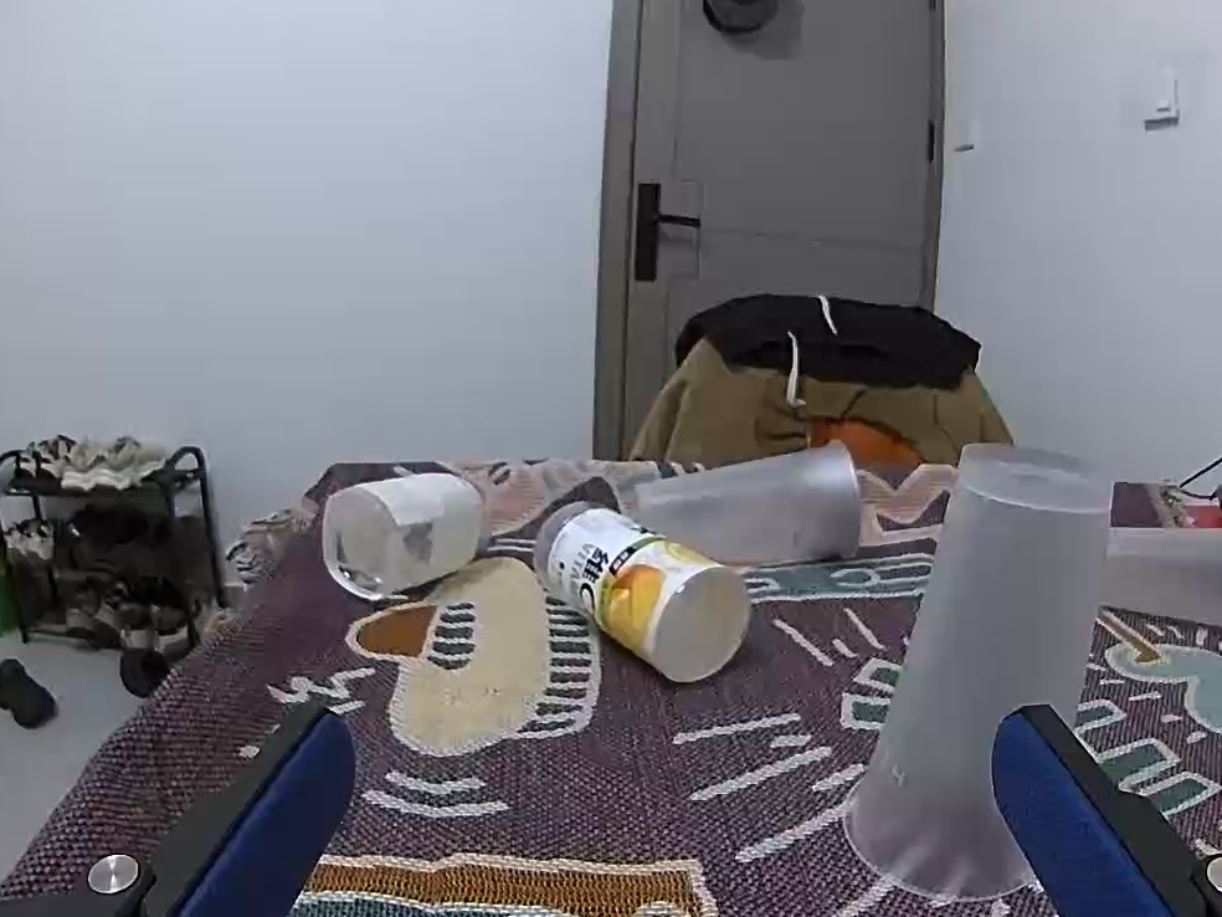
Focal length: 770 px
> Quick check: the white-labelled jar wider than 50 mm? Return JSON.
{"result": true}
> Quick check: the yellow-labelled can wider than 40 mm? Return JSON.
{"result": true}
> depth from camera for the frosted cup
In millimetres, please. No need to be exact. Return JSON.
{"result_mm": 223}
